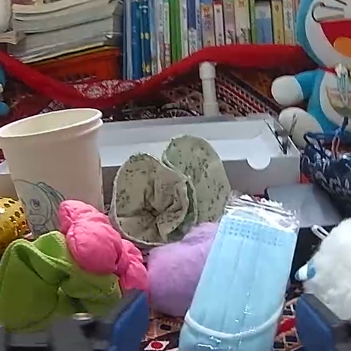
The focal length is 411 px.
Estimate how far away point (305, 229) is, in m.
0.225
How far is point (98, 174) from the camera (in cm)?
27.5
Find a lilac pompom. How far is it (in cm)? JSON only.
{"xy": [177, 268], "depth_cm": 20.9}
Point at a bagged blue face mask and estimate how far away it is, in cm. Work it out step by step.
Location: (242, 290)
Opposite edges: (201, 274), (285, 295)
Size in pixels = sqrt((285 - 201)**2 + (295 - 274)**2) = 87 px
Physical size ~ 3.8 cm
Distance from the camera = focal length * physical size / size in pixels = 411 * 3.8 / 87 = 18.0 cm
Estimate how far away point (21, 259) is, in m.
0.160
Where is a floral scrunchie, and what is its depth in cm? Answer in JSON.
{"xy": [163, 194], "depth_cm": 28.2}
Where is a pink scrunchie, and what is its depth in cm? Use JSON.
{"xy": [100, 246], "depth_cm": 16.8}
